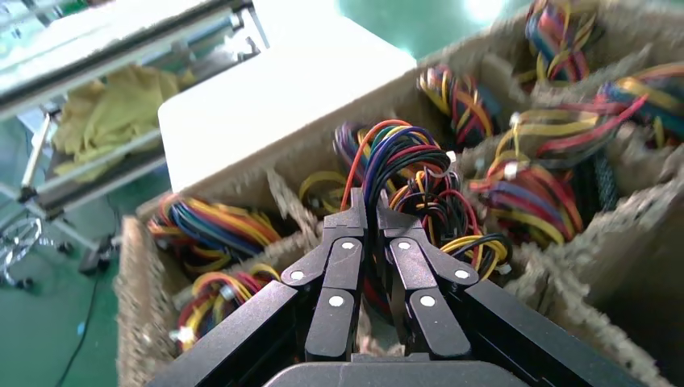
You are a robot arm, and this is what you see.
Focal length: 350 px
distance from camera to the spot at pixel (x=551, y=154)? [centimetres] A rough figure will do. The camera is 20 cm from the spot at pixel (x=551, y=154).
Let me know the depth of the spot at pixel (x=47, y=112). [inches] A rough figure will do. Its depth is about 67 in.
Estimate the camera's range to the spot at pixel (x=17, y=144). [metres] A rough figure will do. Roughly 2.07 m from the viewpoint.
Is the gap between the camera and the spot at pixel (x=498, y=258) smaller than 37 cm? Yes
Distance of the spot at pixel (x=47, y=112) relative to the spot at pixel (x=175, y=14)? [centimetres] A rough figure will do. I get 108 cm.
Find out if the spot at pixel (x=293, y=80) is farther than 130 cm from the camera No
